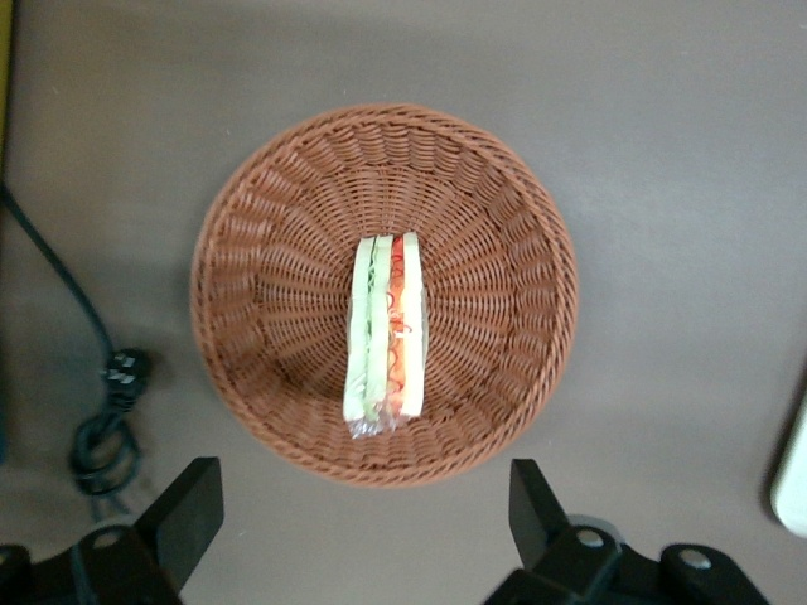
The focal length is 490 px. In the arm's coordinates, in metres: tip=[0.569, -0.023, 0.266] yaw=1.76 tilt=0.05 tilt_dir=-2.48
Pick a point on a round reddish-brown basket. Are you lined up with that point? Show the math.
Round reddish-brown basket: at (491, 289)
Spot straight below the gripper: (392, 360)
Error right in the picture ≈ 0.078 m
Error up in the picture ≈ 0.039 m
Picture right, in the arm's axes = (cos(yaw), sin(yaw)) = (cos(1.76), sin(1.76)) = (-0.188, 0.982)
Picture up, in the arm's axes = (-sin(yaw), cos(yaw)) = (-0.982, -0.188)
Move = error right * picture right + error up * picture up = 0.078 * (-0.188, 0.982) + 0.039 * (-0.982, -0.188) = (-0.053, 0.069) m
Target = tip + move = (0.569, -0.023) + (-0.053, 0.069) = (0.516, 0.046) m
Distance to move = sqrt((-0.053)^2 + 0.069^2) = 0.087 m
Lined up (within 0.02 m)? 0.087 >= 0.02, so no
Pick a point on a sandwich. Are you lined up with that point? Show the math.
Sandwich: at (387, 330)
Spot straight below the gripper: (392, 360)
Error right in the picture ≈ -0.004 m
Error up in the picture ≈ 0.018 m
Picture right, in the arm's axes = (cos(yaw), sin(yaw)) = (cos(1.76), sin(1.76)) = (-0.188, 0.982)
Picture up, in the arm's axes = (-sin(yaw), cos(yaw)) = (-0.982, -0.188)
Move = error right * picture right + error up * picture up = -0.004 * (-0.188, 0.982) + 0.018 * (-0.982, -0.188) = (-0.017, -0.007) m
Target = tip + move = (0.569, -0.023) + (-0.017, -0.007) = (0.552, -0.030) m
Distance to move = sqrt((-0.017)^2 + (-0.007)^2) = 0.018 m
Lined up (within 0.02 m)? 0.018 < 0.02, so yes
